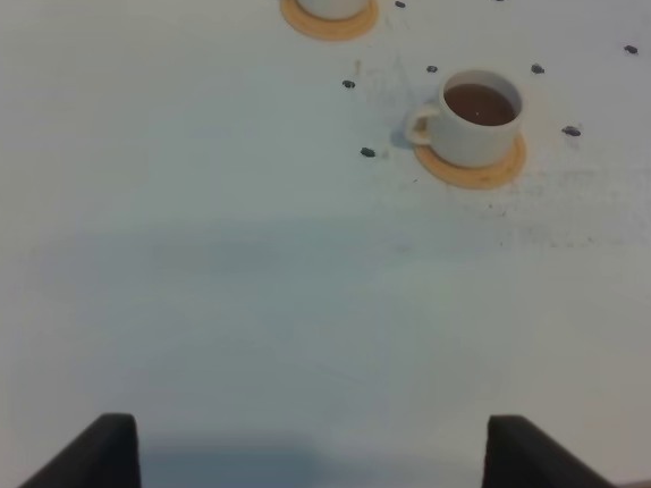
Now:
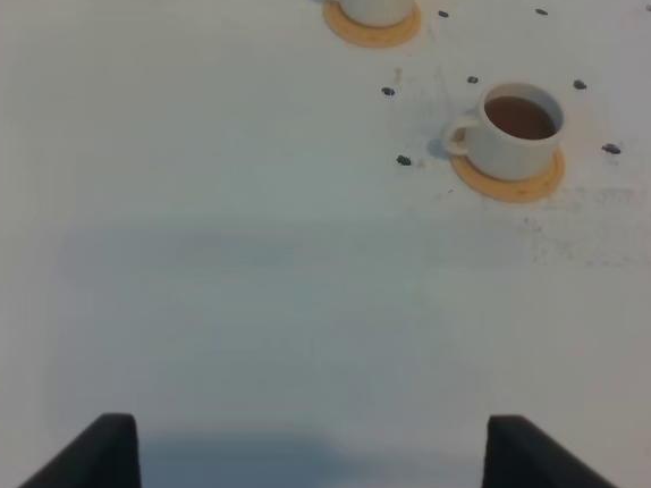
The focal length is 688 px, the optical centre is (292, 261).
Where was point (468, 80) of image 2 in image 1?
[428, 69]
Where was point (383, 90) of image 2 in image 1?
[344, 82]
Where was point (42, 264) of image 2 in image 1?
[6, 275]
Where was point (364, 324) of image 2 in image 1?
[336, 317]
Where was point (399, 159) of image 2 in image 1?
[363, 151]
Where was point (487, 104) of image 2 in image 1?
[446, 93]
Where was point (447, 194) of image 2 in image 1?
[412, 184]
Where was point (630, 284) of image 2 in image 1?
[594, 264]
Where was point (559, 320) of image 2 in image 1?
[527, 303]
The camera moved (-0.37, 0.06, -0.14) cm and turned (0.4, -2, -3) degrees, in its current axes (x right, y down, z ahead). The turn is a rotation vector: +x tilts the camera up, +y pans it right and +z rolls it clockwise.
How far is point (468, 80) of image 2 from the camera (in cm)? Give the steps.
Match in image 1: (428, 69)
Lens distortion: small
Without the rotation = (428, 69) rotated by (-0.4, 2, 3) degrees = (463, 81)
Shift in x = 463 − 468 = -5 px, too small to triangulate
Estimated depth ≈ 47.6 cm
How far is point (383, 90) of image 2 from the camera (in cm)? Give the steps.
Match in image 1: (344, 82)
Lens distortion: small
Without the rotation = (344, 82) rotated by (-0.4, 2, 3) degrees = (377, 90)
Shift in x = 377 − 383 = -6 px, too small to triangulate
Estimated depth ≈ 46.5 cm
